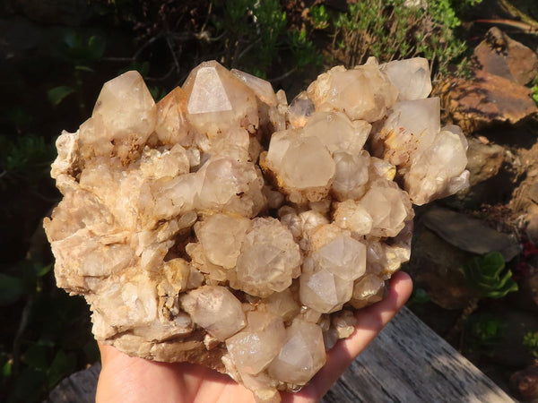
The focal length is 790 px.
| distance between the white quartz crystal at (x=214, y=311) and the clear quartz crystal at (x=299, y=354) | 4.0 cm |
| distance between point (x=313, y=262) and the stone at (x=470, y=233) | 45.0 cm |
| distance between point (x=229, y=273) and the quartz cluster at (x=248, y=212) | 2.6 cm |
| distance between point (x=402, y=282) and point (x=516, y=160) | 48.9 cm |
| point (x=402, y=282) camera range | 37.6 cm |
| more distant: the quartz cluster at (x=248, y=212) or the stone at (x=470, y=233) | The stone |
